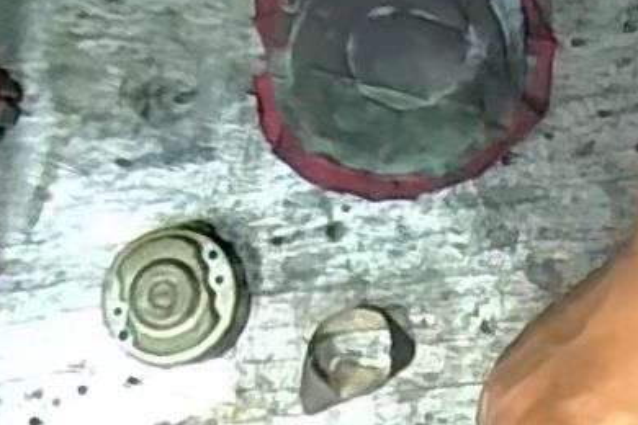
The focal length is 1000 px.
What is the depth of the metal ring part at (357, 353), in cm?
53.4
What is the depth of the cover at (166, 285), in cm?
54.0
